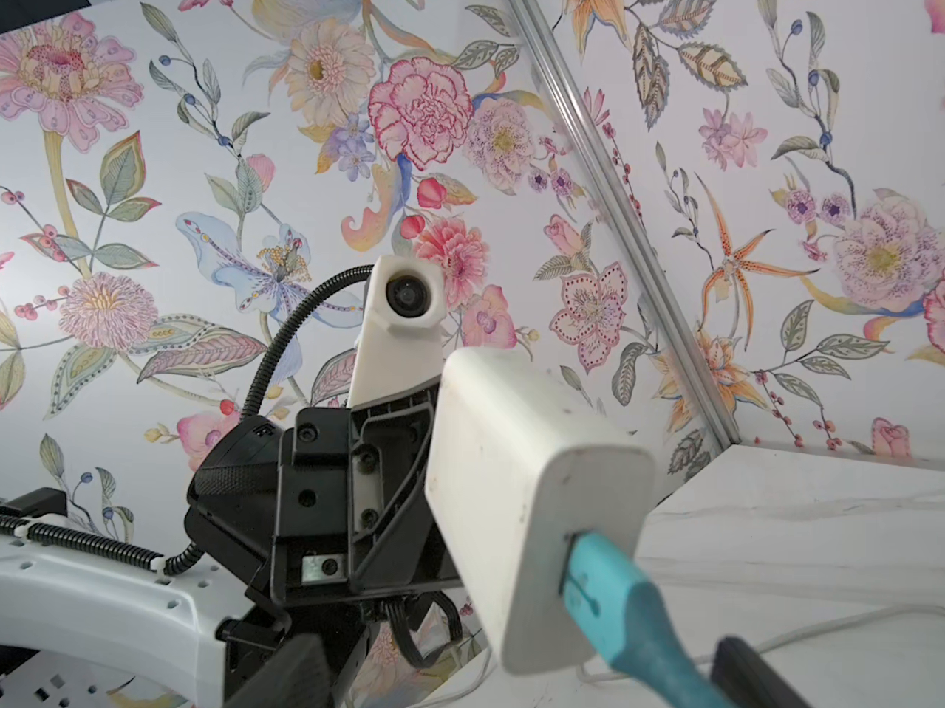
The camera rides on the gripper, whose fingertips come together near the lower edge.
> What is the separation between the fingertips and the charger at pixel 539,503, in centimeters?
3.5
